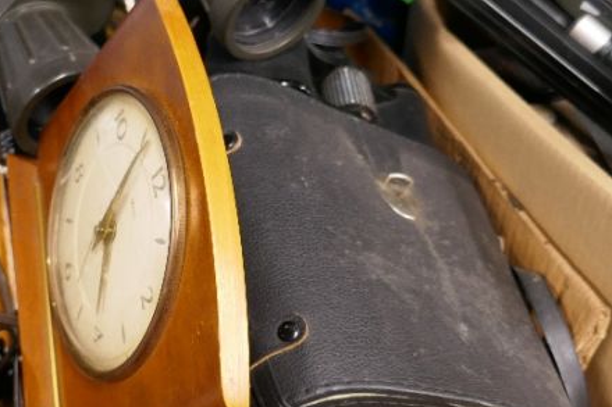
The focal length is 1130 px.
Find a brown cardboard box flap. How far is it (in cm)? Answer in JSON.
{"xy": [575, 235], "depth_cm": 60.6}
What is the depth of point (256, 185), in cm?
54.6
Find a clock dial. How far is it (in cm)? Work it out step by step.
Position in the image: (113, 231)
Edge pixels: (102, 372), (124, 89)
Apparent size = sqrt((124 - 102)^2 + (372 - 89)^2) = 284 px
Real size ≈ 12.5 cm
Depth = focal length * real size / apparent size = 1130 * 12.5 / 284 = 49.7 cm
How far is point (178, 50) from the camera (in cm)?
46.4
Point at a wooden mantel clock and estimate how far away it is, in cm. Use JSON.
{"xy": [132, 256], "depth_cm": 47.5}
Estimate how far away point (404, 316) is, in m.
0.51
